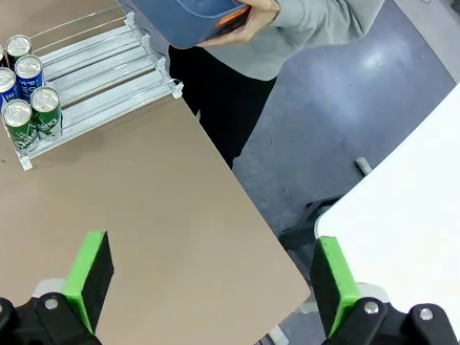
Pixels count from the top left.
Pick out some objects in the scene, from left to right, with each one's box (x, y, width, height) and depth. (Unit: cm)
green can: [2, 100, 37, 54], 58.2 cm
black can: [5, 35, 27, 36], 64.8 cm
green can: [30, 86, 33, 52], 60.5 cm

